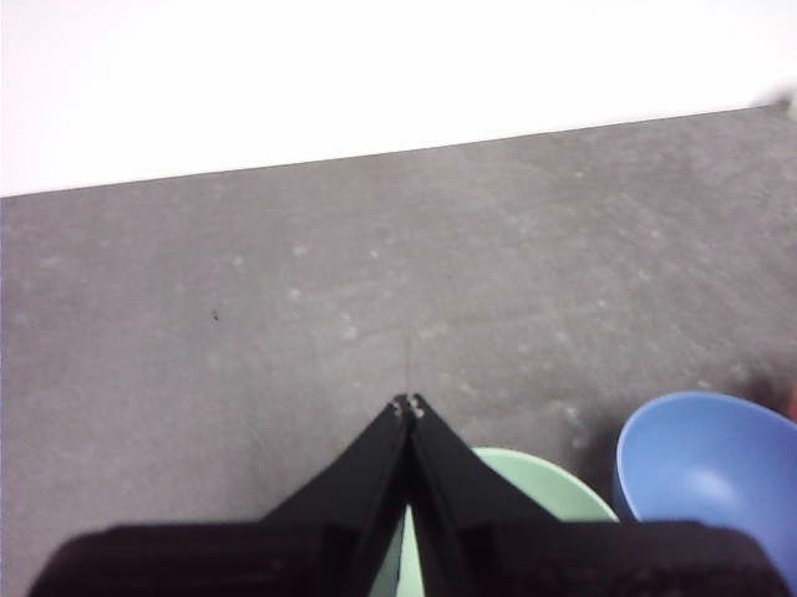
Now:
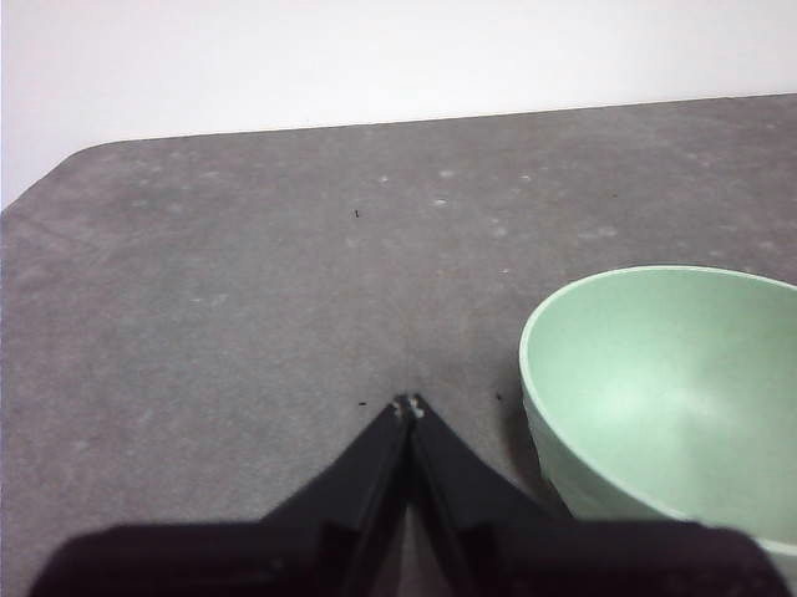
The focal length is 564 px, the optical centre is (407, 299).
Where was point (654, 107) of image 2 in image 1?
[485, 148]
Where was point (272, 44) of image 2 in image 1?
[101, 101]
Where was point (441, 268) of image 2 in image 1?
[300, 387]
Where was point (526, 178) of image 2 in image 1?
[373, 255]
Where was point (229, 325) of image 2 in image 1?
[105, 486]
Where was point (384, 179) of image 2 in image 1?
[239, 261]
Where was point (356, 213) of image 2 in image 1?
[215, 314]
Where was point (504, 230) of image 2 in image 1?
[355, 330]
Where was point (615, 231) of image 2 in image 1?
[448, 326]
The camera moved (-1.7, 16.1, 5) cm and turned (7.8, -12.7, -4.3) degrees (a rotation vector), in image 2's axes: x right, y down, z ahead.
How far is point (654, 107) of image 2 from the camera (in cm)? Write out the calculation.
Same point in image 1: (485, 148)
Lens distortion: small
With the camera's turn undone = (485, 148) rotated by (-7.8, 12.7, 4.3) degrees = (624, 233)
Shift in y = 233 - 107 = 126 px
Pixels from centre = 233 - 299 = -66 px
Depth = (focal length * move down - pixels from centre * move ahead) / shift = (564 * 16.1 - (-66) * 5) / 126 = (9080.4 - (-330)) / 126 = 9410.4 / 126 = 74.7 cm
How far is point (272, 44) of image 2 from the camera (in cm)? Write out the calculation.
Same point in image 1: (101, 101)
Lens distortion: small
With the camera's turn undone = (101, 101) rotated by (-7.8, 12.7, 4.3) degrees = (266, 181)
Shift in y = 181 - 44 = 137 px
Pixels from centre = 181 - 299 = -118 px
Depth = (focal length * move down - pixels from centre * move ahead) / shift = (564 * 16.1 - (-118) * 5) / 137 = (9080.4 - (-590)) / 137 = 9670.4 / 137 = 70.6 cm
